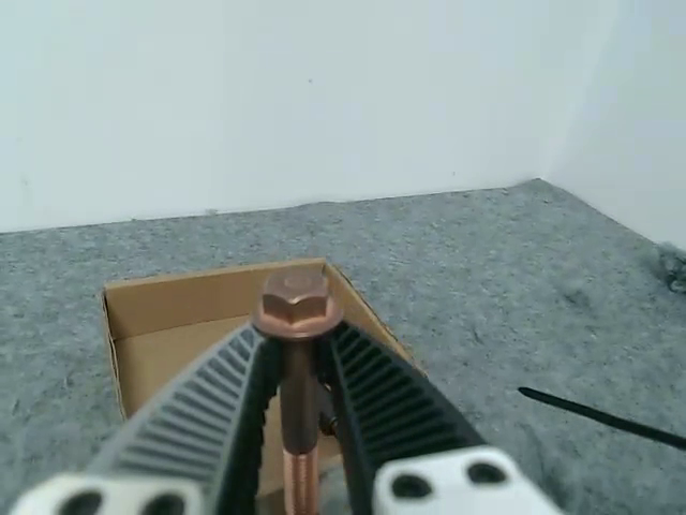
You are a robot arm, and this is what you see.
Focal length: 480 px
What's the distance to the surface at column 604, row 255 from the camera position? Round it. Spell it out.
fifty-six centimetres

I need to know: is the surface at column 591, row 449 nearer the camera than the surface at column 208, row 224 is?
yes

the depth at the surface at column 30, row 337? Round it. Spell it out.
thirty centimetres

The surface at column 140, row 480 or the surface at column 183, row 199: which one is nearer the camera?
the surface at column 140, row 480

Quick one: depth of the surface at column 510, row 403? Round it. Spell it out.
thirty-three centimetres

